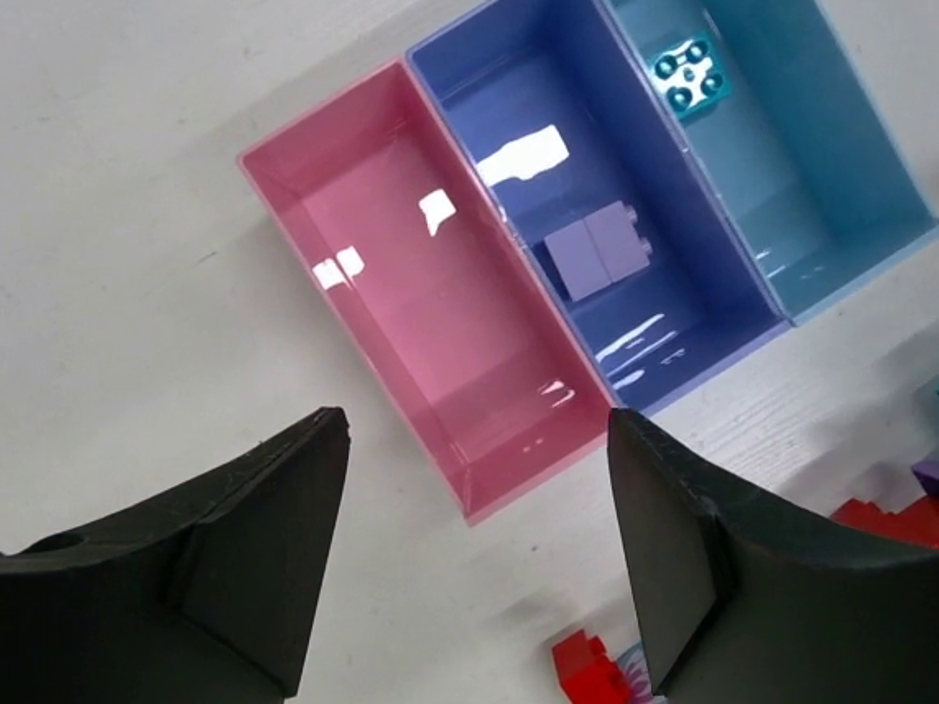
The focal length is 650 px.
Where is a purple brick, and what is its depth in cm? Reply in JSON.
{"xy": [591, 255], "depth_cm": 28.2}
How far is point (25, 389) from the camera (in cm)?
30.9
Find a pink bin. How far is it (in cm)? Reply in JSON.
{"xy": [411, 293], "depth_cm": 31.1}
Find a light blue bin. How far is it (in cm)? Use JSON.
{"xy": [788, 145], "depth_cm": 31.1}
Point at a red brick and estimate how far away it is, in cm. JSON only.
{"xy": [592, 680], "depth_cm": 28.6}
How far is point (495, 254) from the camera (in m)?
0.309
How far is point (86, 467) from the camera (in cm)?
31.3
